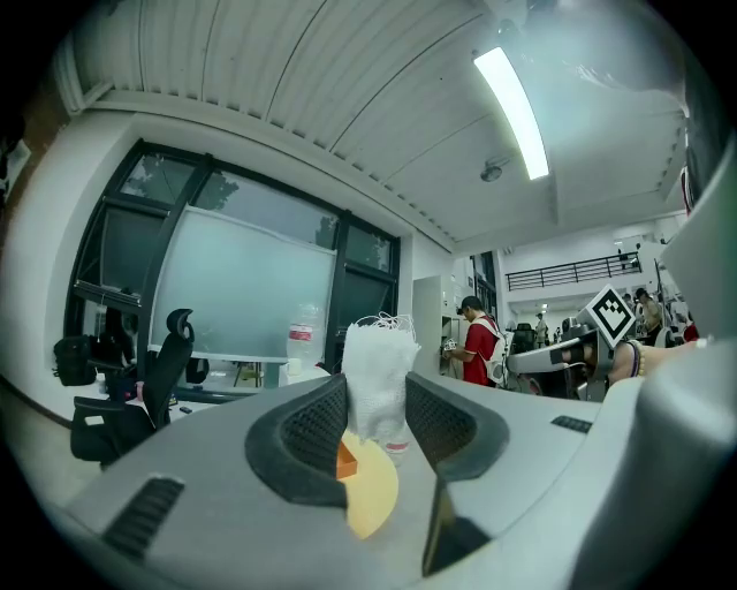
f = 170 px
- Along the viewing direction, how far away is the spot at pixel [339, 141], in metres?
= 1.40
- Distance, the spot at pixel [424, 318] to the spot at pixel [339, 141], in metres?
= 2.15
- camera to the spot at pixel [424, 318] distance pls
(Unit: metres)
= 2.01
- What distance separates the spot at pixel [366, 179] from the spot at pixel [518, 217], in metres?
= 2.32
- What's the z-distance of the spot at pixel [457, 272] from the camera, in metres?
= 3.31
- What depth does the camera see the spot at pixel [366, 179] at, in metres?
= 1.85
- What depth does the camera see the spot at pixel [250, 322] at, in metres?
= 1.35
